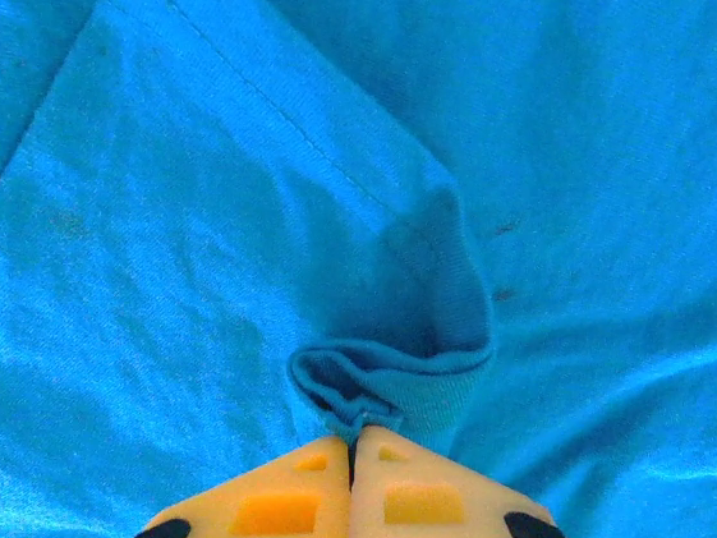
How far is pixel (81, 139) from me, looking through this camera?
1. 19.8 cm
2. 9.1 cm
2

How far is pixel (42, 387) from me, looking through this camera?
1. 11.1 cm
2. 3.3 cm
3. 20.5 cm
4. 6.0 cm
1

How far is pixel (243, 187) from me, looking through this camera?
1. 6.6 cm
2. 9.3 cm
2

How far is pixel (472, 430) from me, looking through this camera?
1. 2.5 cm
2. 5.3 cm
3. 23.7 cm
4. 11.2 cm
4

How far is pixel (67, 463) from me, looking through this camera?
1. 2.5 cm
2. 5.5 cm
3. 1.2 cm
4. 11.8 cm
4

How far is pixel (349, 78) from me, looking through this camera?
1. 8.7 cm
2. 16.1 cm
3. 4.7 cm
1

